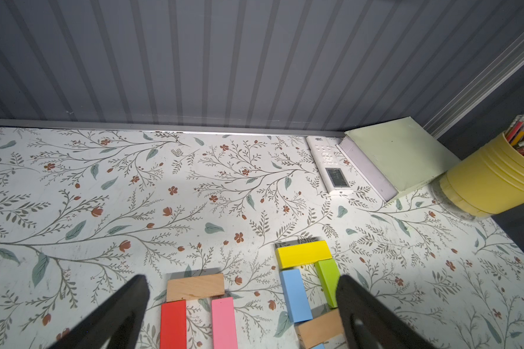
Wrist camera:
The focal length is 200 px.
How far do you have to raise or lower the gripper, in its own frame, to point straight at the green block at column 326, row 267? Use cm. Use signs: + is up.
-17.9
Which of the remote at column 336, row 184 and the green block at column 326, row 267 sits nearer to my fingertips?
green block
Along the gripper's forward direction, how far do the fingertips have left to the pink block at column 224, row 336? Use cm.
6.8
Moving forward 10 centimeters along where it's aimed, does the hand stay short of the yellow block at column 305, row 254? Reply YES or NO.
YES
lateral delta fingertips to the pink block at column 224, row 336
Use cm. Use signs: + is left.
2.0
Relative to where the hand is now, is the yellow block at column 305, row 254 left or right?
right
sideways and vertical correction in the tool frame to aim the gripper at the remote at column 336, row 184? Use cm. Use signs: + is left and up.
-20.1, -12.2
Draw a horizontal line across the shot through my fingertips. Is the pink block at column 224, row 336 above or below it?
below
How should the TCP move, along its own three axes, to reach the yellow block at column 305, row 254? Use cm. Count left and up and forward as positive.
-10.3, -16.7, 16.7
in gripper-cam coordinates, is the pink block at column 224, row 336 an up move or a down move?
down
